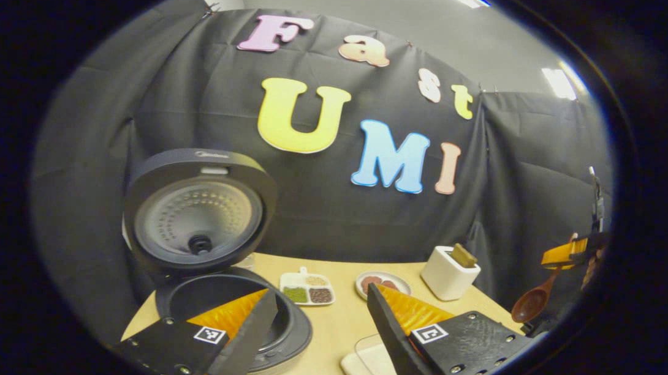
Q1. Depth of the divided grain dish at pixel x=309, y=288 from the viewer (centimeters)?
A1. 55.0

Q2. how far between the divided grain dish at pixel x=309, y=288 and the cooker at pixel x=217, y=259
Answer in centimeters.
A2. 36.2

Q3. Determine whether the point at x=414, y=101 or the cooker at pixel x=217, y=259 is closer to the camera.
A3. cooker at pixel x=217, y=259

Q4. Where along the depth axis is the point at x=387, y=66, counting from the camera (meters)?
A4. 0.752

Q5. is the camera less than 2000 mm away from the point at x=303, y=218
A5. yes

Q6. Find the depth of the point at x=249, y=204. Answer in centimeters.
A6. 28.3

